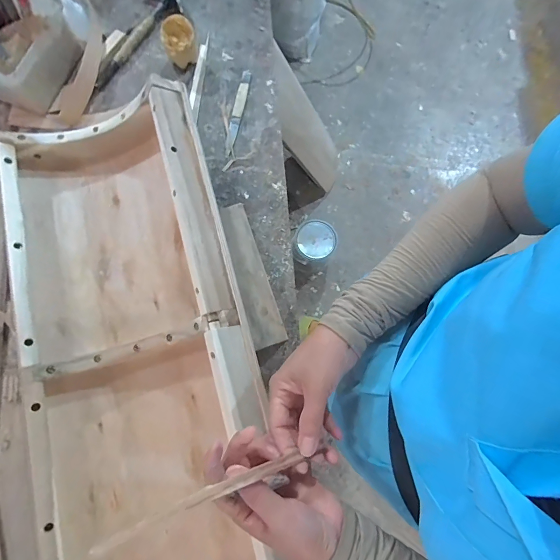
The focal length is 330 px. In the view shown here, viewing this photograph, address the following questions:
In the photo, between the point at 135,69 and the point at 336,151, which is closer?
the point at 135,69

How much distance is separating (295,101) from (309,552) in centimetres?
114.3

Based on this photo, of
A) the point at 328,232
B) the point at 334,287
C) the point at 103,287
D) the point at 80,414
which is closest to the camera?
the point at 80,414

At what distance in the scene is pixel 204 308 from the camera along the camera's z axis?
389mm

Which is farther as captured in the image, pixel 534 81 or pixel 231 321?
pixel 534 81

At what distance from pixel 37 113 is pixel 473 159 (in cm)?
163.7

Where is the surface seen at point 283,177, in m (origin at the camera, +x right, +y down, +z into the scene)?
(0.006, -0.172, 0.554)

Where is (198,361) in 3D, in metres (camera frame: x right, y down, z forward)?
(-0.112, 0.112, 0.453)

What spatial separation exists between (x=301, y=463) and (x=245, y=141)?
498mm

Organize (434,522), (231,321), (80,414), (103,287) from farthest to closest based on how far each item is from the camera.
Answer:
(103,287) > (80,414) > (231,321) > (434,522)

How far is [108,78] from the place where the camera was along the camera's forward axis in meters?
0.58

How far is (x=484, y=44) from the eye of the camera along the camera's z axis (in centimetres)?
167.9

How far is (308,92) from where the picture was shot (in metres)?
1.57

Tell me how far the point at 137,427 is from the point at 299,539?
0.30 meters

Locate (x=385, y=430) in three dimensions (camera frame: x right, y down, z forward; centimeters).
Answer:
(10.2, 14.6, 31.9)

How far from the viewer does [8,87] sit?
0.52 metres

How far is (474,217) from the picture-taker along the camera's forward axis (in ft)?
1.00

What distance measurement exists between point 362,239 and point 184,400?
1.16 meters

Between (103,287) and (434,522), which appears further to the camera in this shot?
(103,287)

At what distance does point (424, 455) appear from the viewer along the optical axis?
9.84 inches

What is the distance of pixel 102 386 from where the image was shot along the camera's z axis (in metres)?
0.46

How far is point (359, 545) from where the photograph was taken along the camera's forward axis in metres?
0.27

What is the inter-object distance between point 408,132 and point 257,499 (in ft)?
5.46
